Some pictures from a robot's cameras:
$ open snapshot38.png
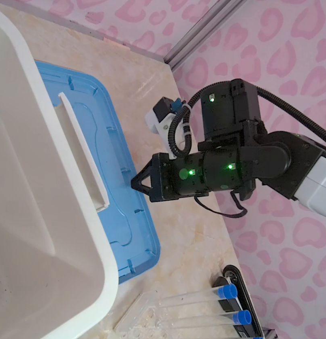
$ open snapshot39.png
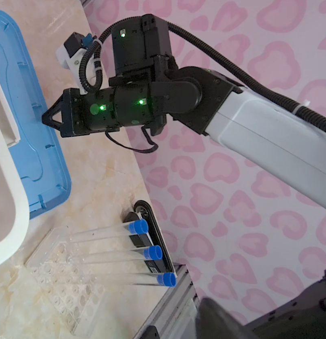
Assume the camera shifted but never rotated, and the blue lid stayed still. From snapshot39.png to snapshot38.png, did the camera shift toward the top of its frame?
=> Yes
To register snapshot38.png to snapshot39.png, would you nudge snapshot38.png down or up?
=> Up
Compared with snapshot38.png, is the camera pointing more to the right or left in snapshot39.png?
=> Right
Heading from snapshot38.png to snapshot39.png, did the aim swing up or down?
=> Down
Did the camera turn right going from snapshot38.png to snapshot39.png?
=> Yes
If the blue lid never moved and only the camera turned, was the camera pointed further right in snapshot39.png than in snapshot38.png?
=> Yes
